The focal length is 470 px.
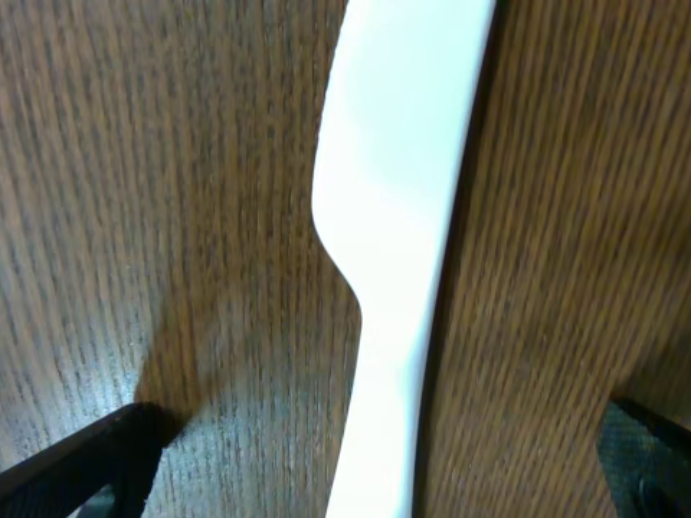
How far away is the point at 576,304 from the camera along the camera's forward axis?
0.083m

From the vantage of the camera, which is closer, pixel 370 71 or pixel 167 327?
pixel 370 71

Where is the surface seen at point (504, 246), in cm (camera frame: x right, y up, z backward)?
(2.8, 0.2, -8.0)

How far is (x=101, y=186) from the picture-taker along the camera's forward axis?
8.1 centimetres

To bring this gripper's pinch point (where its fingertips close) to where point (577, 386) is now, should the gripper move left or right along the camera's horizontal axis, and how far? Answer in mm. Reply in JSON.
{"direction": "right", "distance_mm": 40}

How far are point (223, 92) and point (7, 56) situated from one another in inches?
1.27

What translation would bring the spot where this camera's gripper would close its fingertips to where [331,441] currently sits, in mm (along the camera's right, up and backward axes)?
(-9, -4, -3)

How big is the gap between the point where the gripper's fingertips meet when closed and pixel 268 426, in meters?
0.023

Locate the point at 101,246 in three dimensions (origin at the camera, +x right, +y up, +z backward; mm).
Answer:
(-42, 2, -85)

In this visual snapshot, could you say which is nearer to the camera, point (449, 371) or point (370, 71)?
point (370, 71)

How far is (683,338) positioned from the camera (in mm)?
84

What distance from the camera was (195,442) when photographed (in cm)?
10.1

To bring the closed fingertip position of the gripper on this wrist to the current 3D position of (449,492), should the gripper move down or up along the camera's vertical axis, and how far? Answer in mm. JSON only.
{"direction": "down", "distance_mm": 18}

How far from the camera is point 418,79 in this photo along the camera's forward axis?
2.74 inches

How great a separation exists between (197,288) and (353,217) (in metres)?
0.032

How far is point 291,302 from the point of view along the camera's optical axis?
0.087 m

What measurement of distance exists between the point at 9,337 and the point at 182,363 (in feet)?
0.107

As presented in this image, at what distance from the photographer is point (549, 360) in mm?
88

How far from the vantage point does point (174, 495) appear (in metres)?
0.107

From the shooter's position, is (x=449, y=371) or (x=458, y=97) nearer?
(x=458, y=97)

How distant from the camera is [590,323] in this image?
84 millimetres

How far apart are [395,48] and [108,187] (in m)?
0.052

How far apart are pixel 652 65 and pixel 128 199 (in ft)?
0.283

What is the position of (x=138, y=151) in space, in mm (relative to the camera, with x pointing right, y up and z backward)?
(-33, 17, -78)

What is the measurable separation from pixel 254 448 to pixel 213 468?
0.43 inches
